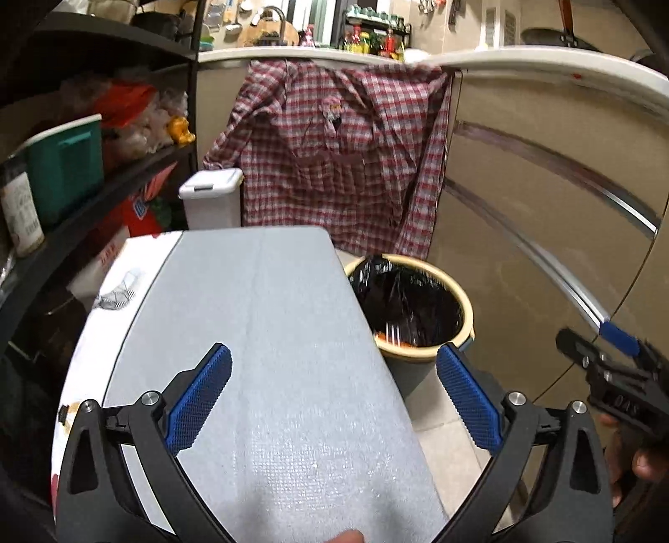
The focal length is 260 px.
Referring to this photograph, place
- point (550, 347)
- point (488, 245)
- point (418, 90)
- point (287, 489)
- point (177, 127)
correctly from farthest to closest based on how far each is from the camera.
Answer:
point (177, 127)
point (418, 90)
point (488, 245)
point (550, 347)
point (287, 489)

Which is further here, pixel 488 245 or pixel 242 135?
pixel 242 135

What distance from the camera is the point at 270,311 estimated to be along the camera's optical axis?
376 mm

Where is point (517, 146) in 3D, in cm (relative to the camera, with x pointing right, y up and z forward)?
(37.7, 25.7, 38.3)

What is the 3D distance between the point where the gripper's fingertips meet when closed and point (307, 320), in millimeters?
247

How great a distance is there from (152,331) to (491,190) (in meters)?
0.71

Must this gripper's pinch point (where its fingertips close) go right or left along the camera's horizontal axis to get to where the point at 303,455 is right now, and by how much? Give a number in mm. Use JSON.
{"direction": "left", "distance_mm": 31}

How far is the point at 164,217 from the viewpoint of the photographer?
2.694 feet

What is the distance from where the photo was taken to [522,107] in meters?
0.34

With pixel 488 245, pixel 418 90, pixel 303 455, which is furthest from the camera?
pixel 418 90

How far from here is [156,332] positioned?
0.31 meters

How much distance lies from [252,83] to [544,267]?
1.02 meters

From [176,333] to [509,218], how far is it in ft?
2.10

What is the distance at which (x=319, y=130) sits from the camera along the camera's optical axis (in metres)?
0.86

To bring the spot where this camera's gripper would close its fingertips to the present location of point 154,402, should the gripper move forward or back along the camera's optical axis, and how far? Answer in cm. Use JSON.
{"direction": "back", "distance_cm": 7.1}

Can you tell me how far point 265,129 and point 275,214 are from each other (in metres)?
0.36

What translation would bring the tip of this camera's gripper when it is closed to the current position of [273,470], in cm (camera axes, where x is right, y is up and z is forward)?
(-6.1, -16.3, 6.3)

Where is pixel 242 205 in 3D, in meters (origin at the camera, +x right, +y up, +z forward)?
(-0.368, 0.266, 0.957)

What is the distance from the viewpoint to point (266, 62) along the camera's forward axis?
691 millimetres

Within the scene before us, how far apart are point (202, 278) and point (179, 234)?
197mm

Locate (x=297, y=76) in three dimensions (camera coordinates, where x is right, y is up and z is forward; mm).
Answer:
(-139, 725, 744)

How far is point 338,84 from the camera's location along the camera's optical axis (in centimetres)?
73.5

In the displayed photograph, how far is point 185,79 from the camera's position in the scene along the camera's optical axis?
63.2 centimetres

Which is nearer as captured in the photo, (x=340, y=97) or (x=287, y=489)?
(x=287, y=489)

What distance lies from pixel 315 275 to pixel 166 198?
31.38 inches

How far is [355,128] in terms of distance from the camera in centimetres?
77.0

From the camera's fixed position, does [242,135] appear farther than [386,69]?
Yes
